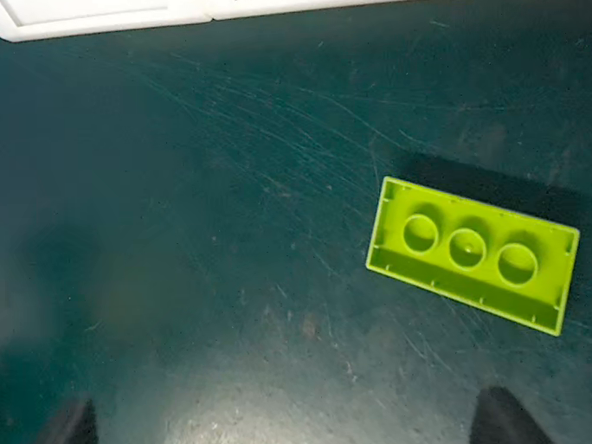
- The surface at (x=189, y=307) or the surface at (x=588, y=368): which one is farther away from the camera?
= surface at (x=189, y=307)
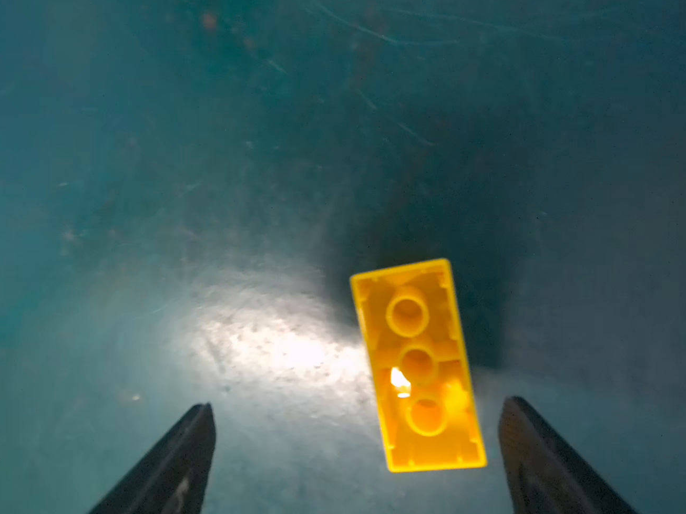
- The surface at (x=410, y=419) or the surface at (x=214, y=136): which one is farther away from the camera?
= surface at (x=214, y=136)
